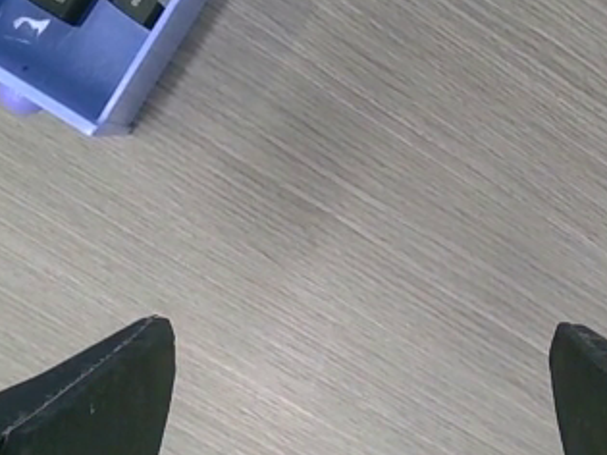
(1) The spot at (307, 149) is how far from the camera? A rough figure will do. Don't use digits.
Solution: Thirty-four centimetres
(2) distance from the spot at (68, 301) to the spot at (293, 292)? A rough figure will do. Don't use digits.
Solution: Ten centimetres
(3) What distance separates the spot at (207, 396) from the camera? A rough figure will do. Don't use digits.
Solution: Thirty-five centimetres
(4) I need to know if the spot at (68, 301) is closer than 20 centimetres to the camera. (Y/N)
Solution: N
(5) The spot at (293, 292) is how far from the camera? A rough figure will do. Don't use digits.
Solution: Thirty-four centimetres
(6) Less than 20 centimetres from the camera: is that where the spot at (24, 251) is? (Y/N)
Solution: N
(7) Say the depth of the spot at (270, 438). A rough figure will do. Don't use digits.
Solution: Thirty-five centimetres
